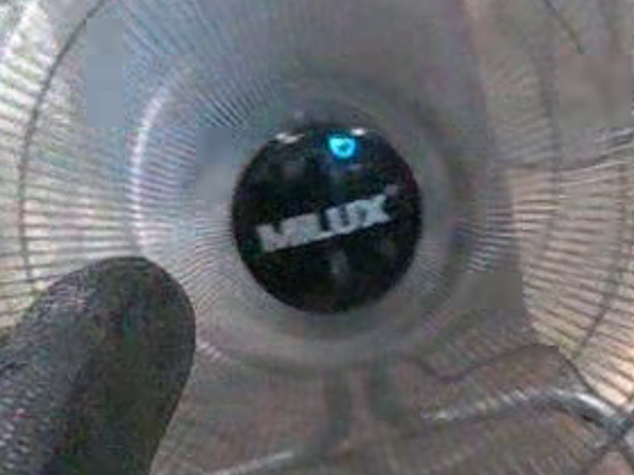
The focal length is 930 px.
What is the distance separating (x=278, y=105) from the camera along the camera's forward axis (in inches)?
17.27

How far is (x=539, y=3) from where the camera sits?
445 mm

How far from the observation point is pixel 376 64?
442 millimetres

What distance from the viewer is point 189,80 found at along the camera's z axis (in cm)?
43.7

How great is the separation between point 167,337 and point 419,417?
447 millimetres

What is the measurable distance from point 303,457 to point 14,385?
1.532 ft

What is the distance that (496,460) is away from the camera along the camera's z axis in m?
0.539

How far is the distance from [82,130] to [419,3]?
17.0cm

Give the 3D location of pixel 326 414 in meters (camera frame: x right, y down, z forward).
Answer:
(0.006, 0.098, 0.514)

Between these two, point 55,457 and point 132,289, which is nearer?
point 55,457

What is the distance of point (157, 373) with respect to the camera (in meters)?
0.090

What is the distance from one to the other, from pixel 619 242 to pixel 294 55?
0.197m

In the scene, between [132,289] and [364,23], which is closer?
[132,289]

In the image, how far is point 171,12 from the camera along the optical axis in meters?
0.431

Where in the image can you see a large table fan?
[307,148]

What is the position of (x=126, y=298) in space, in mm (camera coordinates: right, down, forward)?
(-19, 6, 93)

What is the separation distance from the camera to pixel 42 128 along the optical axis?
436mm
